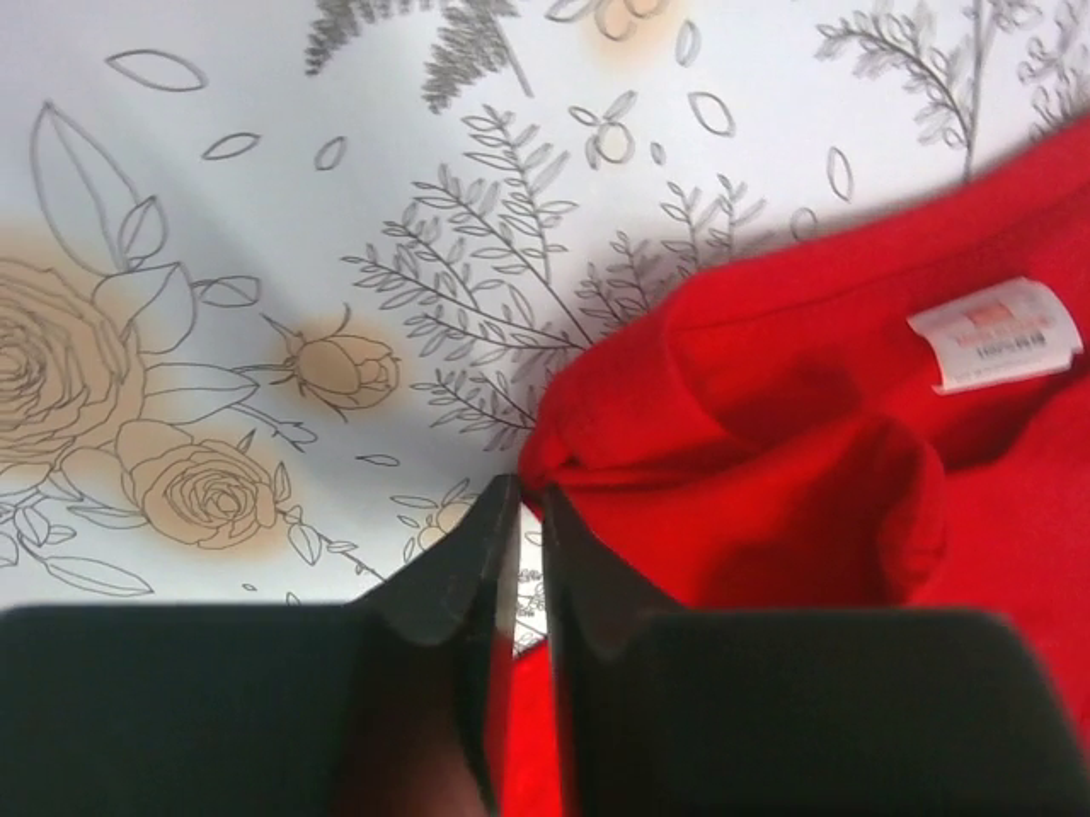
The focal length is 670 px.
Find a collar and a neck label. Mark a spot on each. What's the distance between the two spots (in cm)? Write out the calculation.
Collar: at (528, 494), depth ≈ 14.8 cm
Neck label: at (997, 332), depth ≈ 13.5 cm
Gap in the image plane ≈ 10.2 cm
Depth gap = 14.8 − 13.5 = 1.3 cm
Distance = √(gap in the image plane² + depth gap²) = √(10.2² + 1.3²) = 10.3 cm
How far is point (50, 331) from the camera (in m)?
0.111
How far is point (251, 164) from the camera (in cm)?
10.6
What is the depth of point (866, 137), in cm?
12.9
